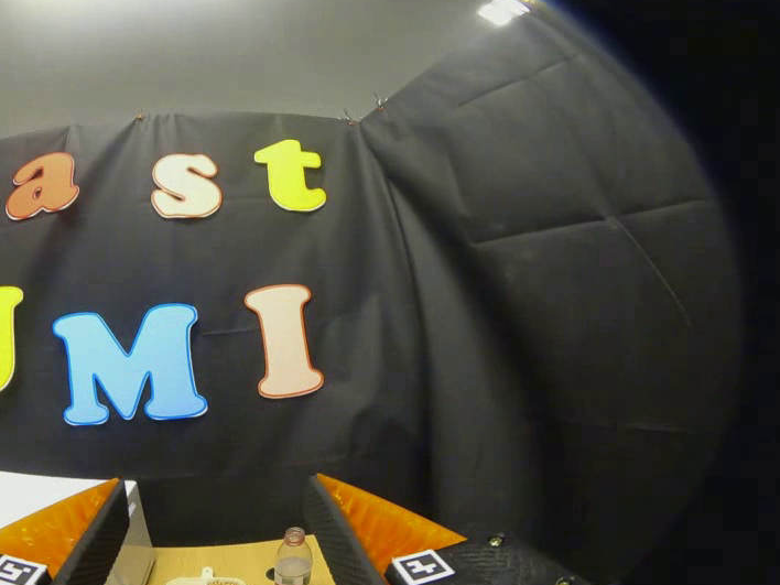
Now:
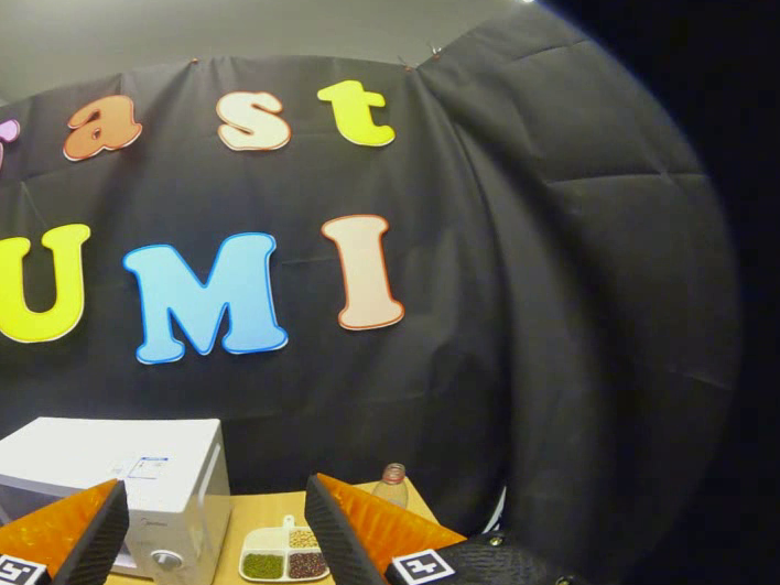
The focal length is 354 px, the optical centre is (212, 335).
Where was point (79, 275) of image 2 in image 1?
[12, 337]
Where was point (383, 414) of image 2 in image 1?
[303, 476]
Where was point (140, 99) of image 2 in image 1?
[82, 158]
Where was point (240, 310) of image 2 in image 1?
[162, 379]
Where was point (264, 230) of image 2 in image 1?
[188, 301]
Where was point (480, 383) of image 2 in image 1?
[403, 444]
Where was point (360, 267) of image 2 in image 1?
[281, 337]
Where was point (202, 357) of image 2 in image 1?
[125, 421]
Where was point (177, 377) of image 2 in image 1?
[102, 438]
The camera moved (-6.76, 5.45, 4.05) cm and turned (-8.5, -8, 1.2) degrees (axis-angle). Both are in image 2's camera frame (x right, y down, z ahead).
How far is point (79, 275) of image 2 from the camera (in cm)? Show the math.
In image 1: (12, 337)
Lens distortion: too large to triangulate
Estimated depth ~ 79.4 cm
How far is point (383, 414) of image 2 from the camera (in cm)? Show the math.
In image 1: (303, 476)
Lens distortion: too large to triangulate
Estimated depth ~ 77.0 cm
